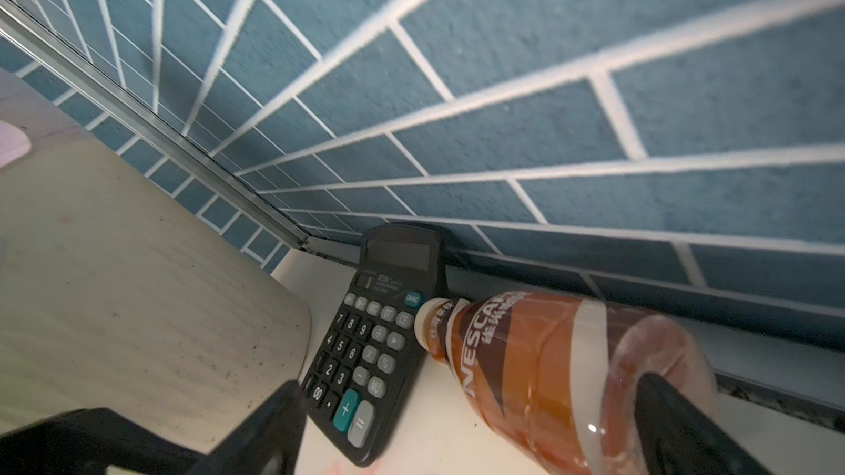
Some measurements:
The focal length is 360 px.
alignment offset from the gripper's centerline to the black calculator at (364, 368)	left: 2.7 inches / down: 5.1 inches
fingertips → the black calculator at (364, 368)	7.2 inches
